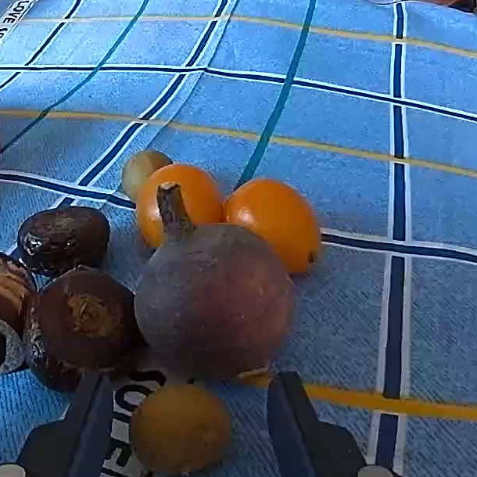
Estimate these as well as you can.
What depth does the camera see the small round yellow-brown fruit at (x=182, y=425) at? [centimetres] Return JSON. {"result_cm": 11.7}
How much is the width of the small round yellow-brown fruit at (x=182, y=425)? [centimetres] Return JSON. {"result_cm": 2.6}
